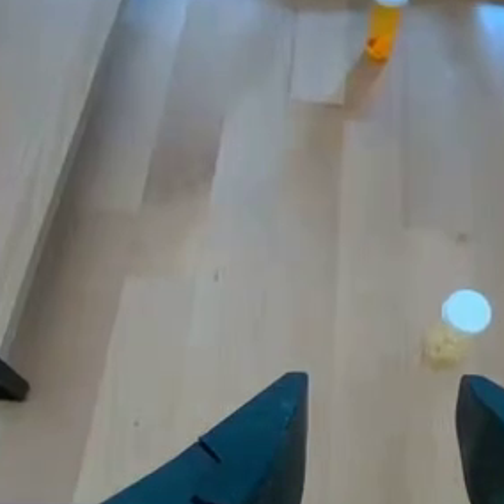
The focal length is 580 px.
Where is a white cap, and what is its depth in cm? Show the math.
Pixel: (464, 306)
Edge pixels: (451, 295), (483, 328)
Apparent size = √((483 - 451)² + (328 - 295)²) = 46 px
True size ≈ 2.6 cm
Depth = focal length · true size / apparent size = 580 · 2.6 / 46 = 32.8 cm
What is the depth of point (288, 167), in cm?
43.4
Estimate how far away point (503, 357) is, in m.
0.39
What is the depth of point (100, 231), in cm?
39.1
